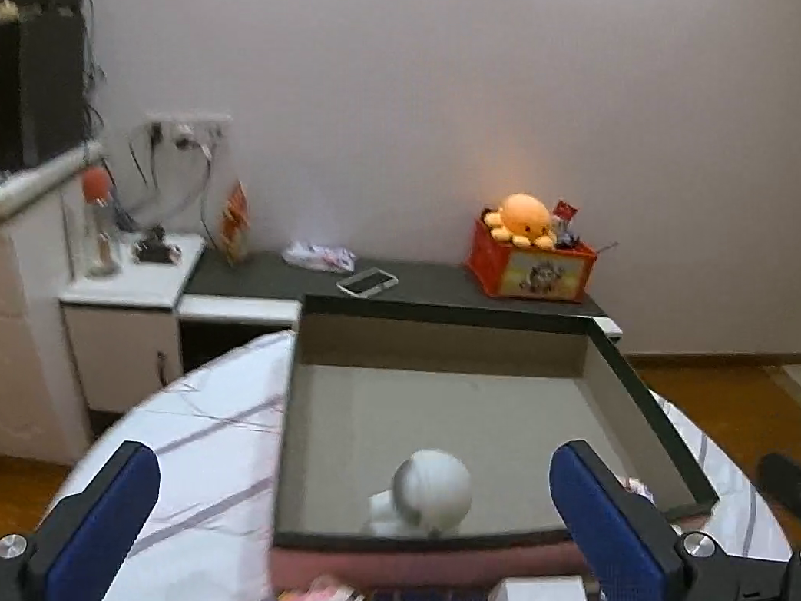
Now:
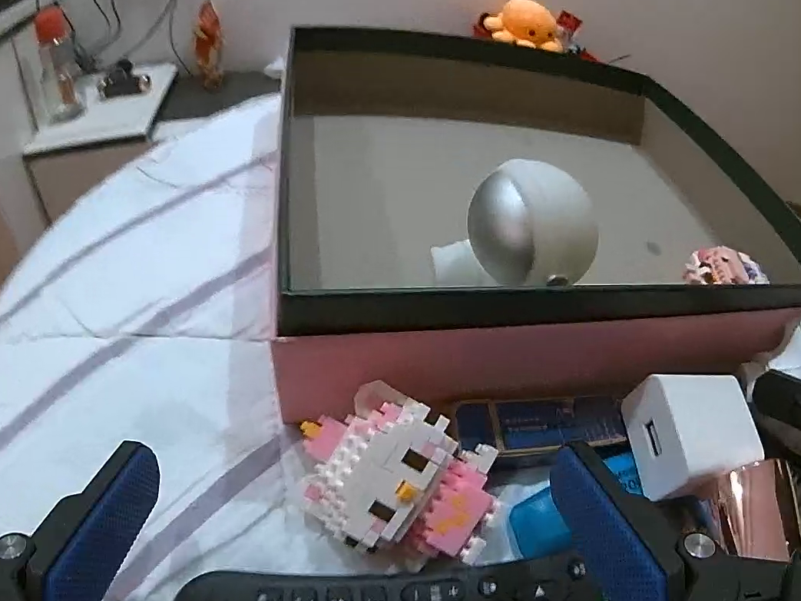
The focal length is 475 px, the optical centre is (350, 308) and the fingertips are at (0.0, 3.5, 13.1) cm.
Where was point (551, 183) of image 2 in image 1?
[437, 472]
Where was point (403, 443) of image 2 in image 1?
out of view
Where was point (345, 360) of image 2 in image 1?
[308, 562]
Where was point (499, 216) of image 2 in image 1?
[405, 489]
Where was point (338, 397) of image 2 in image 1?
[303, 581]
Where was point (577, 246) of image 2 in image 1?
[450, 511]
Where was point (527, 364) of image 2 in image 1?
[421, 571]
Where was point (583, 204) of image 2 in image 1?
[461, 482]
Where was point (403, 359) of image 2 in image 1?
[342, 565]
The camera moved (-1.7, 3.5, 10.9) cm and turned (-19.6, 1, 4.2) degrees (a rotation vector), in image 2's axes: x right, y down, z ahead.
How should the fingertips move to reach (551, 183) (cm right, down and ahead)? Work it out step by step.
Same point in image 1: (437, 472)
Lens distortion: too large to triangulate
Depth ~ 13.5 cm
Right of the camera ~ 6.2 cm
Down from the camera ~ -3.9 cm
From the fingertips = (right, down, depth) - fingertips = (6.2, -3.9, 13.5) - (0.0, 3.5, 13.1) = (6.2, -7.4, 0.4) cm
Would the fingertips close on that exact spot? no
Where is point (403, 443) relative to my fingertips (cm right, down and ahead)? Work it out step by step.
Same point in image 1: out of view, so can't triangulate
Depth ~ 11.6 cm
Right of the camera = (x - centre x) * depth / focal length = (403 - 350) * 11.6 / 475 = 1.3 cm
Down from the camera = (y - centre y) * depth / focal length = (443 - 308) * 11.6 / 475 = 3.3 cm
From the fingertips = (right, down, depth) - fingertips = (1.3, 3.3, 11.6) - (0.0, 3.5, 13.1) = (1.3, -0.2, -1.5) cm
Would the fingertips close on that exact spot? yes
